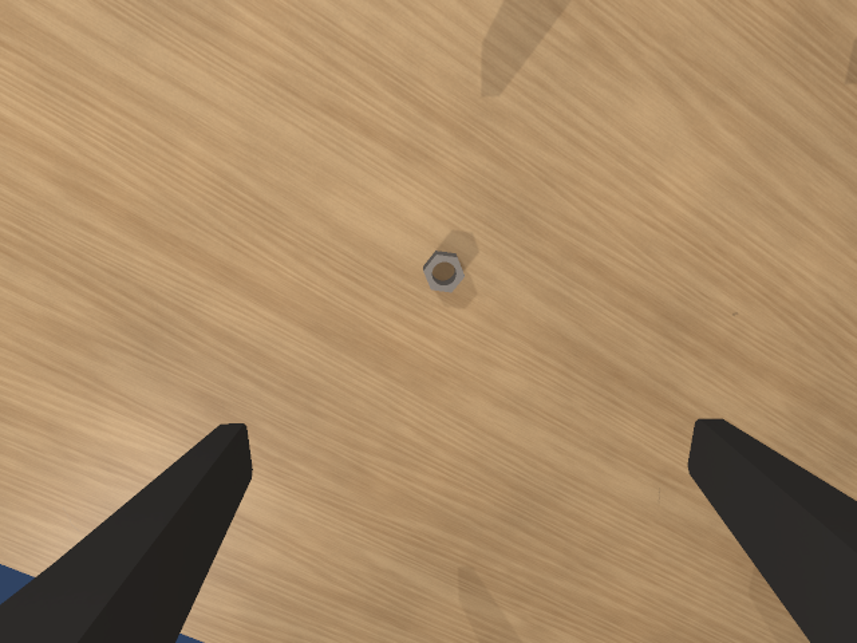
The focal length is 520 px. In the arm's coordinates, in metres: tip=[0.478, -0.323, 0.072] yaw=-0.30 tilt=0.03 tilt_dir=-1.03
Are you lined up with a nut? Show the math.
Nut: at (443, 284)
Spot straight below the gripper: (448, 328)
Offset right in the picture ≈ -0.001 m
Offset up in the picture ≈ 0.018 m
Picture right, in the arm's axes = (cos(yaw), sin(yaw)) = (cos(-0.30), sin(-0.30)) = (0.955, -0.296)
Picture up, in the arm's axes = (-sin(yaw), cos(yaw)) = (0.296, 0.955)
Move = offset right × picture right + offset up × picture up = -0.001 × (0.955, -0.296) + 0.018 × (0.296, 0.955) = (0.004, 0.017) m
New position = tip + move = (0.478, -0.323) + (0.004, 0.017) = (0.482, -0.306) m
Length of the move = √(0.004² + 0.017²) = 0.017 m
Lined up (within 0.02 m)? 0.017 < 0.02, so yes
